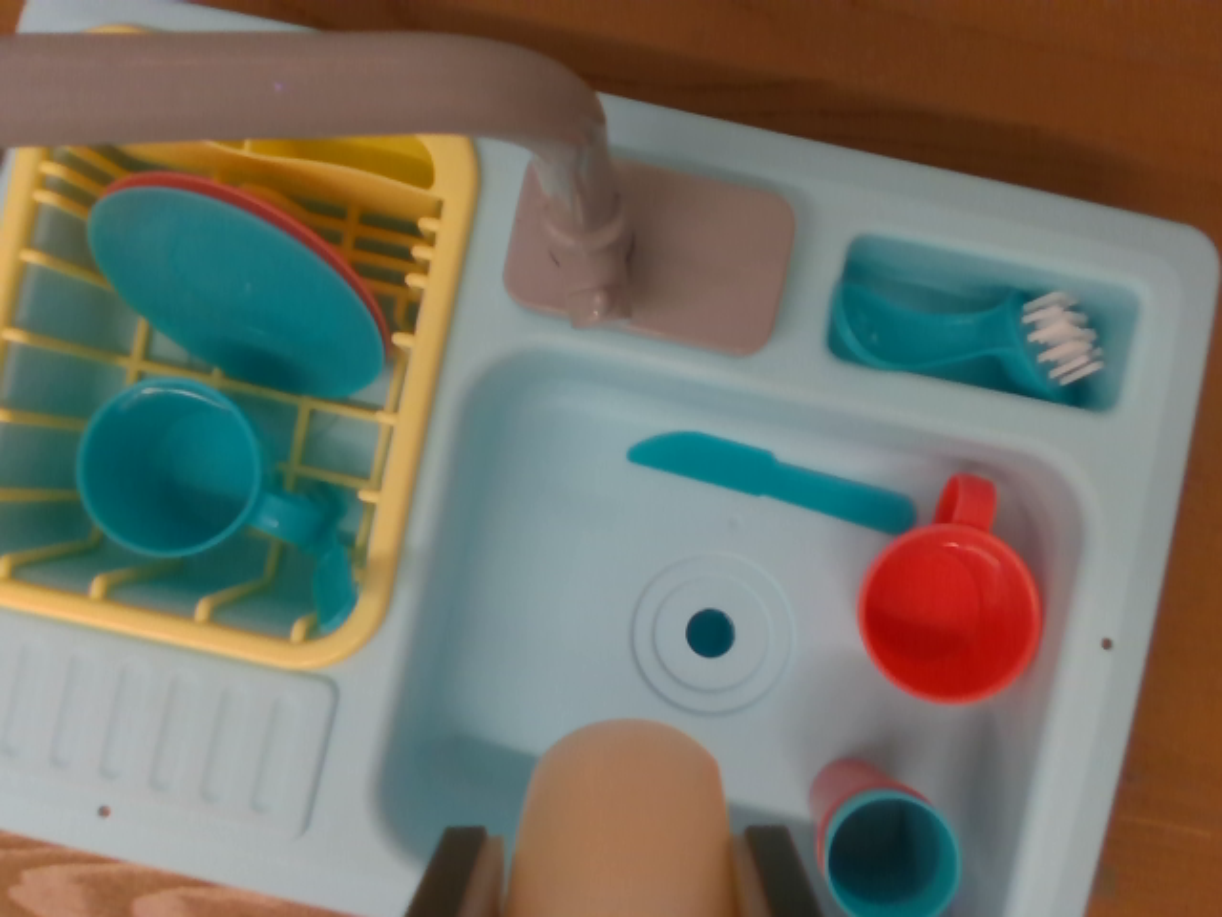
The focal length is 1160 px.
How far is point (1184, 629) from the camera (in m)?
0.47
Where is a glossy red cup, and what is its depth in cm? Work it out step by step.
Location: (949, 612)
Opposite edges: (890, 678), (1011, 548)
Size in the image = sqrt((1011 - 890)^2 + (678 - 548)^2) = 178 px
Actual size: about 5.9 cm
Distance = focal length * actual size / size in the image = 1160 * 5.9 / 178 = 38.4 cm
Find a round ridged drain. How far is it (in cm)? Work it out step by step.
Location: (709, 633)
Opposite edges: (632, 634), (791, 634)
Size in the image = 791 - 632 = 159 px
Actual size: about 5.8 cm
Distance = focal length * actual size / size in the image = 1160 * 5.8 / 159 = 42.3 cm
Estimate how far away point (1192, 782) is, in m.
0.47
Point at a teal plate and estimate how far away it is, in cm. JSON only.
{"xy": [230, 289], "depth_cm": 38.9}
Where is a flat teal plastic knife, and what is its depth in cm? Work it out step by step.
Location: (768, 480)
Opposite edges: (644, 441), (915, 516)
Size in the image = sqrt((915 - 644)^2 + (516 - 441)^2) = 281 px
Actual size: about 10.2 cm
Distance = focal length * actual size / size in the image = 1160 * 10.2 / 281 = 42.1 cm
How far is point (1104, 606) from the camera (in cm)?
36.9
